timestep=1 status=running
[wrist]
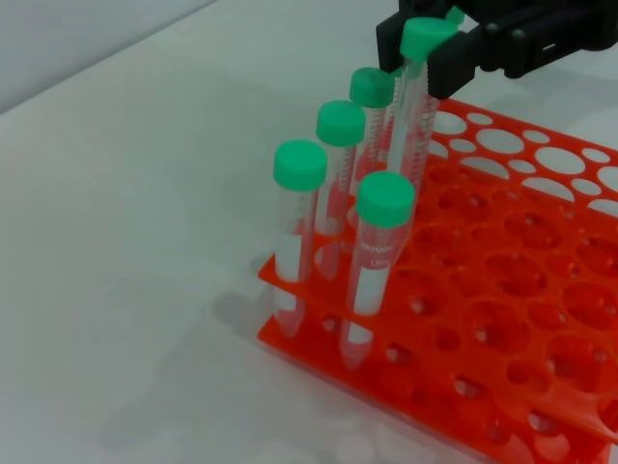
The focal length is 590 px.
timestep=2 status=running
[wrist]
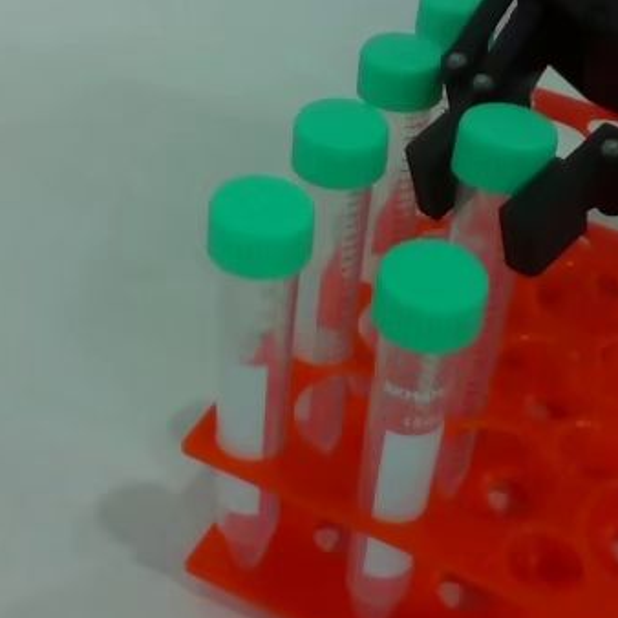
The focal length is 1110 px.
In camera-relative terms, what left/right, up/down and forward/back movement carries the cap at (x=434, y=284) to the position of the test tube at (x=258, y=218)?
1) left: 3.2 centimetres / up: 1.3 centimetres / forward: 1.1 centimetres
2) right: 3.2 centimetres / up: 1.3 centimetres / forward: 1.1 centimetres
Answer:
1) left: 3.2 centimetres / up: 1.3 centimetres / forward: 1.1 centimetres
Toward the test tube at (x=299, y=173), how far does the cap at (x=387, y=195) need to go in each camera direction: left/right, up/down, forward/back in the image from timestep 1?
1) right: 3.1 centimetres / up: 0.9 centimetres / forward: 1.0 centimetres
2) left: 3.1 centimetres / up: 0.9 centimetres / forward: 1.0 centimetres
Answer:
2) left: 3.1 centimetres / up: 0.9 centimetres / forward: 1.0 centimetres
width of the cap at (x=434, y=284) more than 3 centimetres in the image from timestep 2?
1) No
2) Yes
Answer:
1) No
